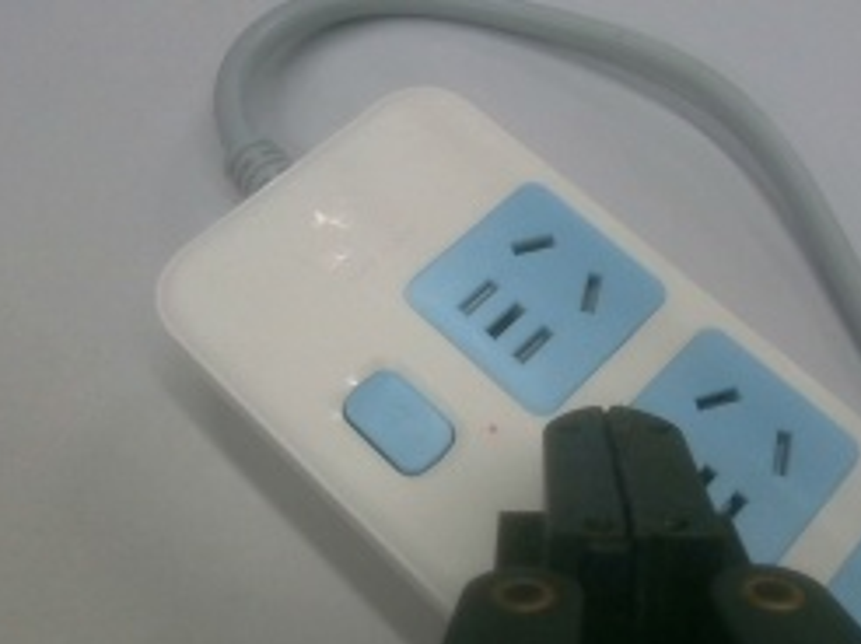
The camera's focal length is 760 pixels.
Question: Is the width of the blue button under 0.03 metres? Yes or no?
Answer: yes

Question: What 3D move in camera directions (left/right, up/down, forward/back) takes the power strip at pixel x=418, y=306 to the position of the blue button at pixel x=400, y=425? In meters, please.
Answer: 0.00 metres left, 0.02 metres down, 0.01 metres back

